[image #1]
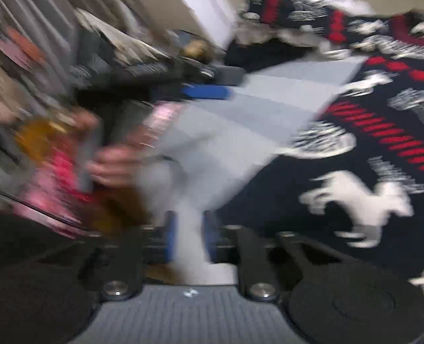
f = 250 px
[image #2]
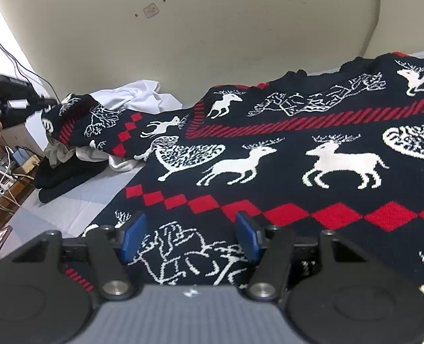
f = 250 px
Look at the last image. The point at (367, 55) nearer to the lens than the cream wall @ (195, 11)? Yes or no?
yes
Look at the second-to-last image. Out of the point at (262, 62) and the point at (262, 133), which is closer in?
the point at (262, 133)
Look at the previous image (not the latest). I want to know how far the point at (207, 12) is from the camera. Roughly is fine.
72 cm
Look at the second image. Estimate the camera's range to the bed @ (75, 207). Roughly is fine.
33 cm
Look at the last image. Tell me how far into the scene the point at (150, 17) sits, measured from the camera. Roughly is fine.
36 cm
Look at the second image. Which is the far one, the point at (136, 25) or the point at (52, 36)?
the point at (52, 36)
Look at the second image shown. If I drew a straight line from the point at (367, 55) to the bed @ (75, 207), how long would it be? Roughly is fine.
48 cm
